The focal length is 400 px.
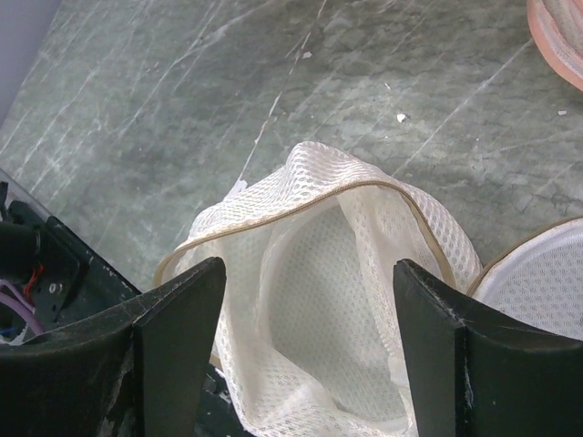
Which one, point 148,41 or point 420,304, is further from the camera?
point 148,41

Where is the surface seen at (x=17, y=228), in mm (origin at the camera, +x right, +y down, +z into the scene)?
(-300, 11, 457)

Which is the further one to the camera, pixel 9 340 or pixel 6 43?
pixel 6 43

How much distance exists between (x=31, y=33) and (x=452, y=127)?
676 mm

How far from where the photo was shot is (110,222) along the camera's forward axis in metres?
0.431

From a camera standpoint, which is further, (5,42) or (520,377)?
(5,42)

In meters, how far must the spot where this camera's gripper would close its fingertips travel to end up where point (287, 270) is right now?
0.149

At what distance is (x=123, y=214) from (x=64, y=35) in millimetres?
357

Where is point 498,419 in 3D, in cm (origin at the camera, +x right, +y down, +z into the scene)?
(3.3, 3.2, 6.0)

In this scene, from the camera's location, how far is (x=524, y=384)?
5.1 cm

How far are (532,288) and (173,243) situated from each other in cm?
29.1

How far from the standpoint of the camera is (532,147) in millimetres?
222

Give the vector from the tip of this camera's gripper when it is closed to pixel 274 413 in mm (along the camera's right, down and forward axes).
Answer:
(-15, 78, 47)

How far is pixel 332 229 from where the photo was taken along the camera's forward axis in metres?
0.283

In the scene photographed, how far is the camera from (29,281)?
18.16 inches

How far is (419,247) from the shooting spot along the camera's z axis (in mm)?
214

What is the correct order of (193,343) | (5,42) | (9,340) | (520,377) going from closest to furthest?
(520,377), (193,343), (9,340), (5,42)

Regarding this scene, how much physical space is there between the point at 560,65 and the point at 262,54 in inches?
9.75

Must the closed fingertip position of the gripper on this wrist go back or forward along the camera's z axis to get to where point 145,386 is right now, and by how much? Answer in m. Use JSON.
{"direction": "back", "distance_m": 0.063}

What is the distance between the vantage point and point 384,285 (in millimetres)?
203

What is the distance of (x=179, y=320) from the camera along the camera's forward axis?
4.17 inches

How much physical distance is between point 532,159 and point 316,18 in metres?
0.219

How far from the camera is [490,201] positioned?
0.750 feet

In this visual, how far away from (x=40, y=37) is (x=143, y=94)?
329mm

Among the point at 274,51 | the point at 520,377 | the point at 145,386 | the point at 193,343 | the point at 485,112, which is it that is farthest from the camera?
the point at 274,51

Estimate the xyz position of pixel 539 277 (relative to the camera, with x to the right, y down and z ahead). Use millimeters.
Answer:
(136, 32, 205)

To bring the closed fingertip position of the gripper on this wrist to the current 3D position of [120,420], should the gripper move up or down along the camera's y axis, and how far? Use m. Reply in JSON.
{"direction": "down", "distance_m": 0.020}
